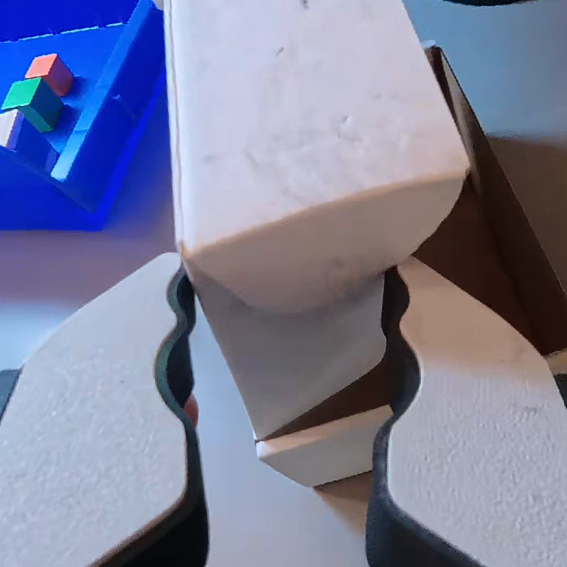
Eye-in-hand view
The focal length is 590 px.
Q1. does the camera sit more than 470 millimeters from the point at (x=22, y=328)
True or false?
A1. false

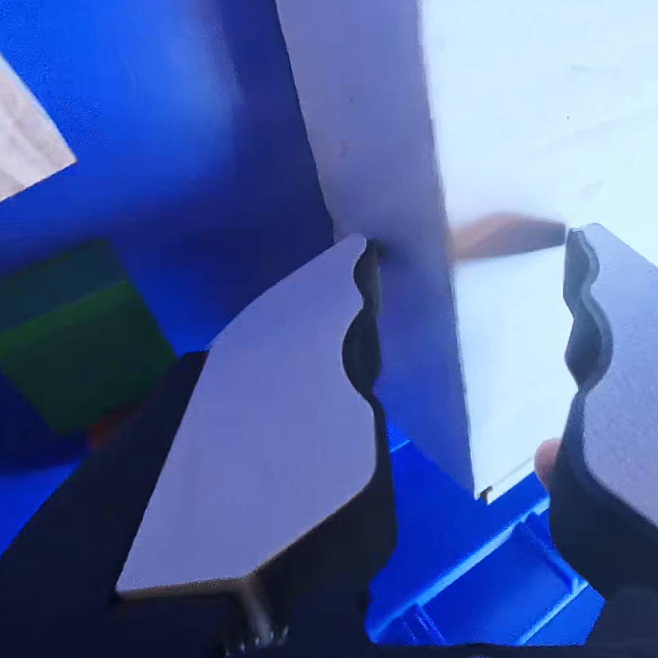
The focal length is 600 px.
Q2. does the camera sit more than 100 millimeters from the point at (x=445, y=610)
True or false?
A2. true

